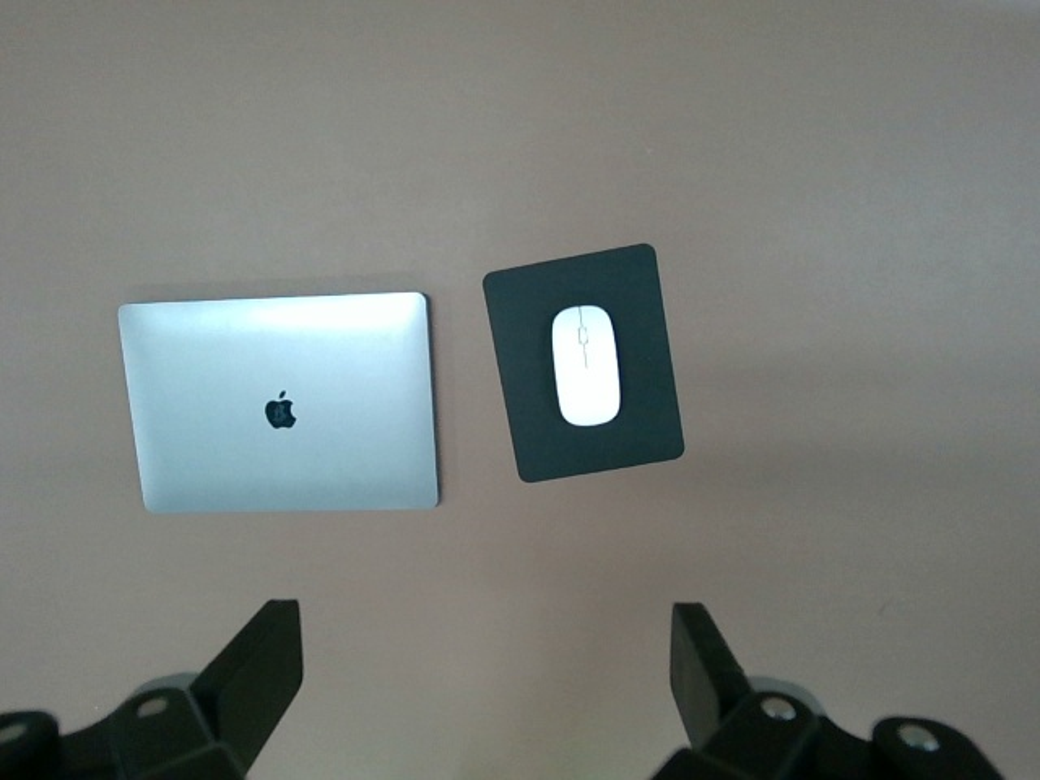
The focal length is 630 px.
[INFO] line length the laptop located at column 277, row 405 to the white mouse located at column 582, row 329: 12.1 in
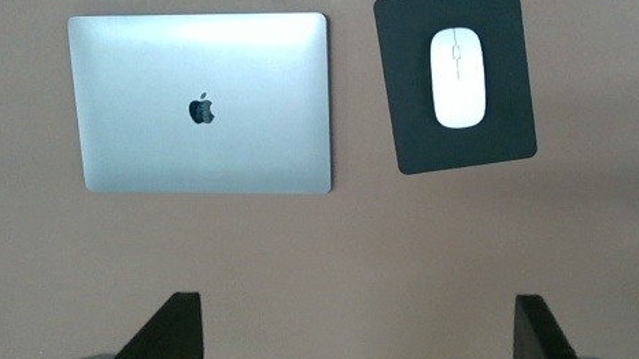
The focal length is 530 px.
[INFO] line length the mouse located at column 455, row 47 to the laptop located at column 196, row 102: 12.1 in
